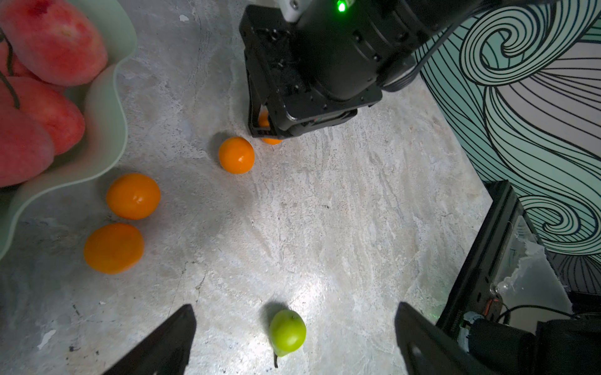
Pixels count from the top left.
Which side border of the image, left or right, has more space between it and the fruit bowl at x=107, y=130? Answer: right
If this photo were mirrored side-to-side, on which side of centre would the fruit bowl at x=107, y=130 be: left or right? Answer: right
